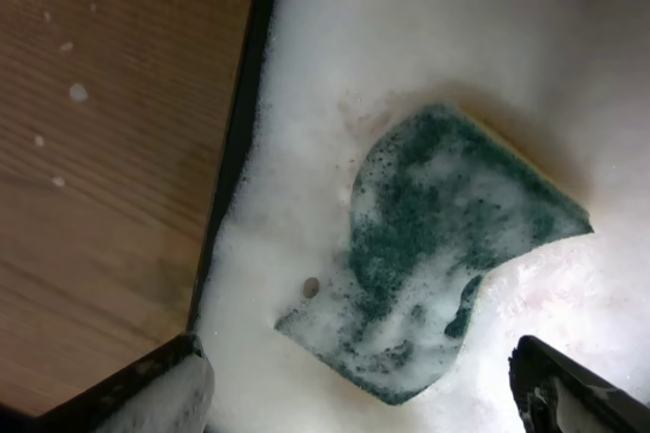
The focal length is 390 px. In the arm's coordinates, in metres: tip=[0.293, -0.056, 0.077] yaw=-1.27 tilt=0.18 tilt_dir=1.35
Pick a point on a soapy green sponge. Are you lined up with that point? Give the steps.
Soapy green sponge: at (453, 241)
Where the gripper would land: (383, 233)
Gap right in the image ≈ 0.028 m
Gap up in the image ≈ 0.001 m
Image right, in the arm's axes = (cos(yaw), sin(yaw)) = (cos(-1.27), sin(-1.27)) = (0.296, -0.955)
Image up, in the arm's axes = (-sin(yaw), cos(yaw)) = (0.955, 0.296)
Move = gap right · image right + gap up · image up = 0.028 · (0.296, -0.955) + 0.001 · (0.955, 0.296) = (0.009, -0.026) m
Target = tip + move = (0.293, -0.056) + (0.009, -0.026) = (0.302, -0.082) m
Length of the move = √(0.009² + (-0.026)²) = 0.028 m
Lined up (within 0.02 m)? 0.028 ≥ 0.02, so no
